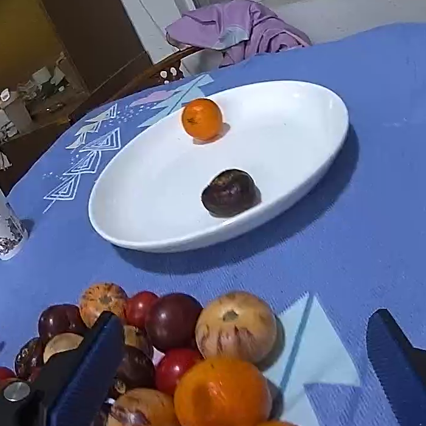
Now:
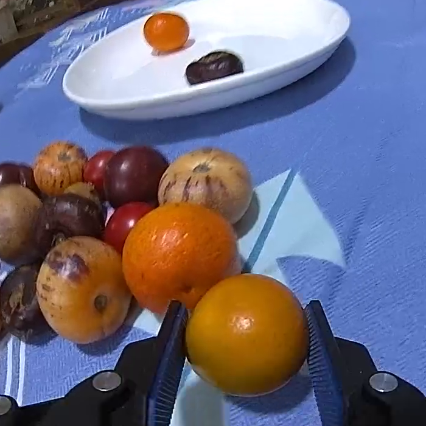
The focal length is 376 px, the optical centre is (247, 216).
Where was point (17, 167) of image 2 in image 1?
[64, 308]
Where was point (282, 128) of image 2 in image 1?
[298, 247]
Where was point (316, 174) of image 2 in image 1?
[332, 295]
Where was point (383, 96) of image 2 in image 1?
[388, 193]
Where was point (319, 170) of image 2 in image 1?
[334, 290]
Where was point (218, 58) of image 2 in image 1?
[229, 179]
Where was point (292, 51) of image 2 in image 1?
[298, 152]
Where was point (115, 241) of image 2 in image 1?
[166, 387]
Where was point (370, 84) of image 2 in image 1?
[375, 180]
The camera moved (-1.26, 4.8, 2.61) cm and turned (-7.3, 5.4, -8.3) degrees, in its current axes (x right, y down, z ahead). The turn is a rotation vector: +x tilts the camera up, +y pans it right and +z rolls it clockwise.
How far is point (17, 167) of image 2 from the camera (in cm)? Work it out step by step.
In image 1: (64, 308)
Lens distortion: too large to triangulate
Depth ≈ 21.3 cm
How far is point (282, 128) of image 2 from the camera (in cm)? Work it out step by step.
In image 1: (298, 247)
Lens distortion: small
Without the rotation = (298, 247) rotated by (7.3, -5.4, 8.3) degrees = (261, 203)
Disparity in y = 203 - 128 = 75 px
Pixels from centre = 203 - 216 = -13 px
Depth = (focal length × move down - pixels from centre × move ahead) / disparity = (376 × 4.8 - (-13) × 2.61) / 75 = (1804.8 - (-33.93)) / 75 = 1838.73 / 75 = 24.5 cm
